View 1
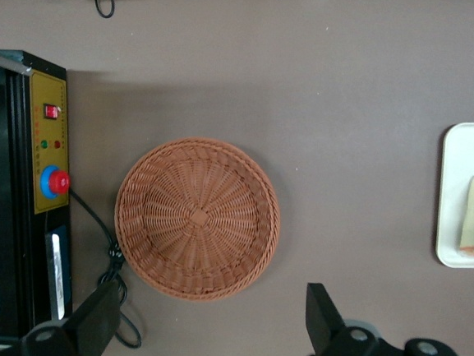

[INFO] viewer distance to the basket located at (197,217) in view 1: 23.5 inches
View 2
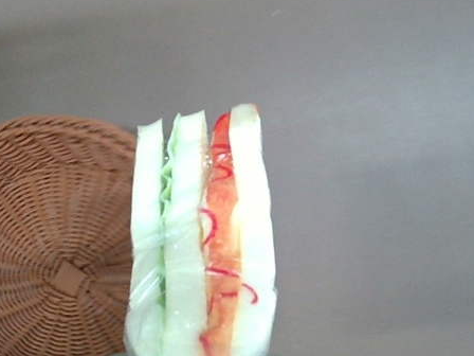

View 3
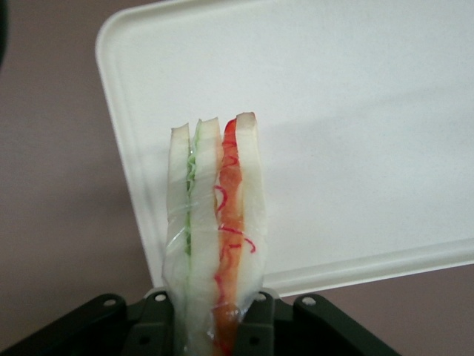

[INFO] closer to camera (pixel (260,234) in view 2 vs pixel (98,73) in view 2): pixel (260,234) in view 2
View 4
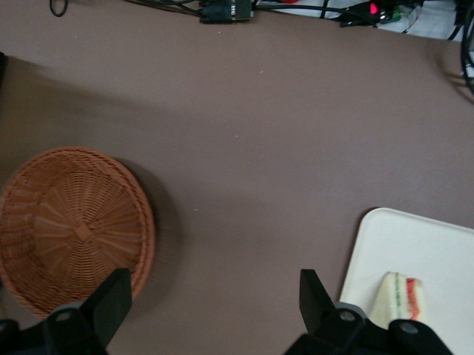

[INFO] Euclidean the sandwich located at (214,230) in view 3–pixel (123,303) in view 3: 1.8 inches
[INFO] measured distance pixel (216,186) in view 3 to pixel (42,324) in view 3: 10.9 inches
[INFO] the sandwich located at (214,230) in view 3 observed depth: 4.9 inches
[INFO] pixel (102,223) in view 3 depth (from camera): 10.6 inches
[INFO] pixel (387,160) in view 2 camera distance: 15.2 inches
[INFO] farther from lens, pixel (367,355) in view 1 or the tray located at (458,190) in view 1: the tray located at (458,190) in view 1
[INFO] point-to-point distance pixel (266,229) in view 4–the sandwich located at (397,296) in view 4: 8.3 inches
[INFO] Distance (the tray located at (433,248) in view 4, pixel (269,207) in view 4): 9.9 inches
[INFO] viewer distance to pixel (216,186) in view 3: 5.5 inches
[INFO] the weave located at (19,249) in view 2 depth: 15.0 inches
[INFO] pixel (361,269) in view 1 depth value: 23.7 inches
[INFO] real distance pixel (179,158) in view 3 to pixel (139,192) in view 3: 4.7 inches
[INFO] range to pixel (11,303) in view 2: 15.0 inches
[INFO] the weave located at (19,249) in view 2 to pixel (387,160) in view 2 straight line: 14.0 inches
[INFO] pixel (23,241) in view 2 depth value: 15.0 inches
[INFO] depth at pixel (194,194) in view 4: 19.2 inches
